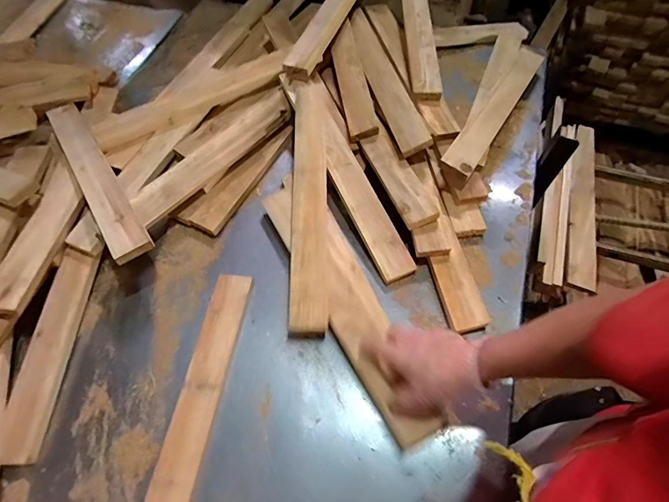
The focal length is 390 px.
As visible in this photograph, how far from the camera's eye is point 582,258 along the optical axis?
94.1 cm

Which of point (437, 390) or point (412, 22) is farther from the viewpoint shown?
point (412, 22)

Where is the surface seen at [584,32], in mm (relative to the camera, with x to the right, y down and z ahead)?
(937, -820, 1460)

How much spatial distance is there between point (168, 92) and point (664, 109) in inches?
73.04

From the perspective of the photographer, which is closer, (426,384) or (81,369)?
(426,384)

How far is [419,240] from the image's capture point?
27.26 inches

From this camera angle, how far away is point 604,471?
23.3 centimetres

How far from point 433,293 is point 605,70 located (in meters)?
1.507

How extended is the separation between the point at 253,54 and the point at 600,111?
149.6 centimetres

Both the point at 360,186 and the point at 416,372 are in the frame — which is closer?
the point at 416,372

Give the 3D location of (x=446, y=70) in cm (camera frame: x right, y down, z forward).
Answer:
(29.4, -47.0, 101.8)

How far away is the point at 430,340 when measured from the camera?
0.526m

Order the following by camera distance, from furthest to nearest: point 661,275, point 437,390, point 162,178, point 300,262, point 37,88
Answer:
1. point 661,275
2. point 37,88
3. point 162,178
4. point 300,262
5. point 437,390

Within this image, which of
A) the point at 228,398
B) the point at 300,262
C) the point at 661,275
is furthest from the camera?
the point at 661,275

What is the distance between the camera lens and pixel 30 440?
22.81 inches

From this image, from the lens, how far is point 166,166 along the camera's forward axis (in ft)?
2.581

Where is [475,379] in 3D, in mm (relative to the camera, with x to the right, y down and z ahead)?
(162, 147, 448)

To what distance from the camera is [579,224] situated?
3.226 feet

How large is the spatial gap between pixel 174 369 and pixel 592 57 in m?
1.786

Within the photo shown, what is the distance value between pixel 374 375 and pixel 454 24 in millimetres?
998

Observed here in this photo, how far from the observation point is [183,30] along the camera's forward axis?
3.897 ft

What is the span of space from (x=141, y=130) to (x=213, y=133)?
15.1 centimetres

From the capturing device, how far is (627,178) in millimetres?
1107
